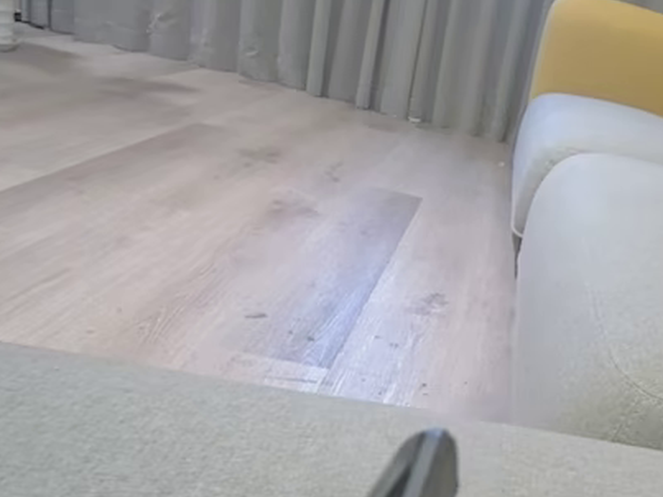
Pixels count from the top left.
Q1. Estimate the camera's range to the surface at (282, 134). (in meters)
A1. The surface at (282, 134) has a depth from the camera of 2.84 meters.

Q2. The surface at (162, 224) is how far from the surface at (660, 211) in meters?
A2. The estimated distance from the surface at (162, 224) to the surface at (660, 211) is 1.06 meters.

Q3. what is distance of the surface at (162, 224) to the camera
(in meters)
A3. The camera is separated from the surface at (162, 224) by 1.80 meters.

